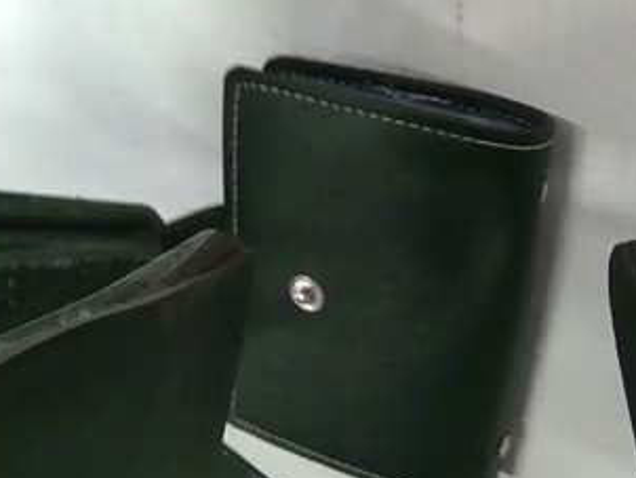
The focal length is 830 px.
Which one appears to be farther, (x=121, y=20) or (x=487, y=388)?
(x=121, y=20)

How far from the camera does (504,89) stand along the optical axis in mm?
176

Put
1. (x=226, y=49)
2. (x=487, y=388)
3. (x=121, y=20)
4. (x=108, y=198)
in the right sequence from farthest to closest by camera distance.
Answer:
1. (x=108, y=198)
2. (x=121, y=20)
3. (x=226, y=49)
4. (x=487, y=388)

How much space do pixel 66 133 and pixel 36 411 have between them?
12.14 inches

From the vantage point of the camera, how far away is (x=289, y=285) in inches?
8.07

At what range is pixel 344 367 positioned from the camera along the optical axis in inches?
8.20

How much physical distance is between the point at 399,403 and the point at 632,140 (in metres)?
0.088

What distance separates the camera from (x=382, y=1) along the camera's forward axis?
0.196m

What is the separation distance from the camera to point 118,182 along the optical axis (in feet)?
1.128

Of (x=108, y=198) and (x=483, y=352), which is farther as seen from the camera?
(x=108, y=198)

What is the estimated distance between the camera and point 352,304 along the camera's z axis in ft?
0.649

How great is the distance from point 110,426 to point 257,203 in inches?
4.31

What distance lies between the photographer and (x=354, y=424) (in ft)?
0.706

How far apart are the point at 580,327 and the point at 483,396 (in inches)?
1.15

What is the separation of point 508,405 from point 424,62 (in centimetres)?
8.6

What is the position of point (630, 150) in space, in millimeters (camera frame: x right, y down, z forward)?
(63, -17, 156)

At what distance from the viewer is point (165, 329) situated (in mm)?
108

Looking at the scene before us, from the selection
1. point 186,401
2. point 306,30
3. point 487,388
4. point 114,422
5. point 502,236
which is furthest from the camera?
point 306,30

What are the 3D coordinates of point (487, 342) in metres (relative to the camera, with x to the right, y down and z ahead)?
(0.039, 0.023, 0.186)

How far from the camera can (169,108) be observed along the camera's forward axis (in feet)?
0.962

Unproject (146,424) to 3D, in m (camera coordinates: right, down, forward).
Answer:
(-0.020, 0.022, 0.104)

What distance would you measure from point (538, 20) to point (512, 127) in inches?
0.91

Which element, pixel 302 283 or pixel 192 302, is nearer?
pixel 192 302
